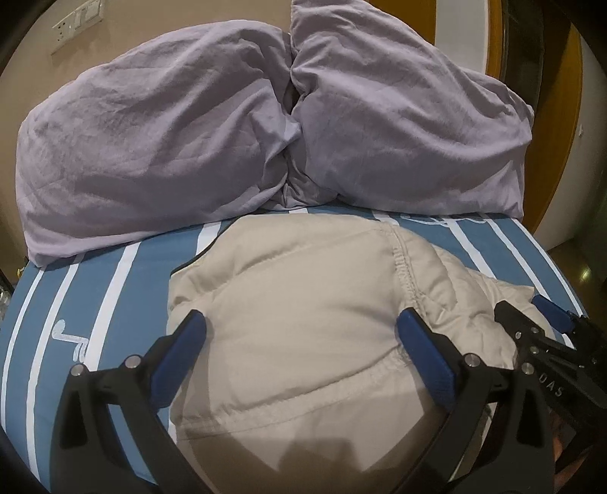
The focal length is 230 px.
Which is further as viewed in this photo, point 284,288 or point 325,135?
point 325,135

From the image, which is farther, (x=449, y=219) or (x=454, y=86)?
(x=449, y=219)

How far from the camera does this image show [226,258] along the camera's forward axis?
0.449 feet

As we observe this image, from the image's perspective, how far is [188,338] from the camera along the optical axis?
8.8 cm

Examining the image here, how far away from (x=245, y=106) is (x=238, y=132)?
0.04 metres

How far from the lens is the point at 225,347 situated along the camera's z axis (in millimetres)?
101

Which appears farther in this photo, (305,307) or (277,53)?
(277,53)

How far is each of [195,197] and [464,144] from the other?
0.43 meters

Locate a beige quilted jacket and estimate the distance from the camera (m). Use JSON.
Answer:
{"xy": [304, 312], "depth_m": 0.108}

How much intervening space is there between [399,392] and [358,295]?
5.2 centimetres

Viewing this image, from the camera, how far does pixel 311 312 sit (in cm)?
10.7

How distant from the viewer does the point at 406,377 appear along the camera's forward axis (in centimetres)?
8.7

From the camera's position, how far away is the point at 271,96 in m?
0.28

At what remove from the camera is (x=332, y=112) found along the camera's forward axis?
26.4cm

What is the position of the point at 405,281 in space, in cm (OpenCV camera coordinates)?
(5.9, 1.9, 12.3)

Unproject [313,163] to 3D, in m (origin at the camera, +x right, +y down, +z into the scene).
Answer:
(0.016, -0.122, 0.317)

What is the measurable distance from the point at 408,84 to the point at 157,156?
1.154ft

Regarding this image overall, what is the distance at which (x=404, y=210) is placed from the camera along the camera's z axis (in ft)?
1.15
